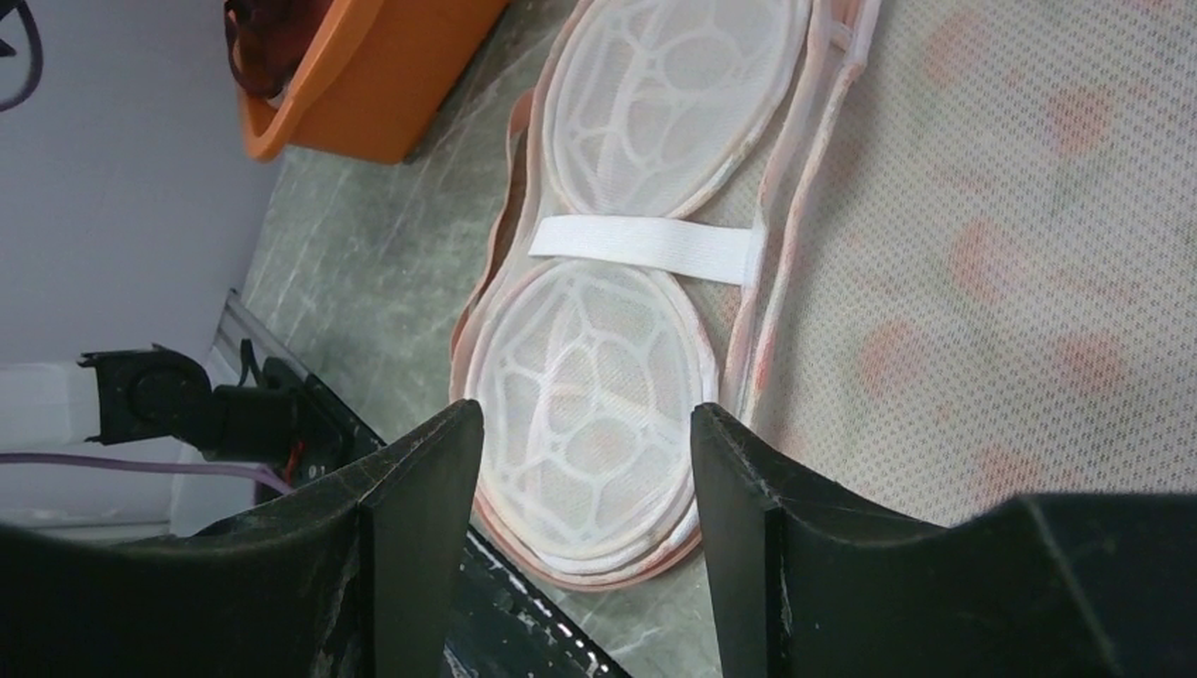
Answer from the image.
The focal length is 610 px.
Which side of the white strap located at [712, 253] is the bag located at [260, 38] on in the image, left or right?
left
Compared with 0.38 inches, is the white strap located at [712, 253] narrower? Return a boolean.
false
Taking the bag located at [260, 38] as the reference, is the white strap located at [712, 253] closer or farther from the camera's point of view?
closer
vertically in the picture, does the bag located at [260, 38] go down or up to reach the white strap located at [712, 253]?
down
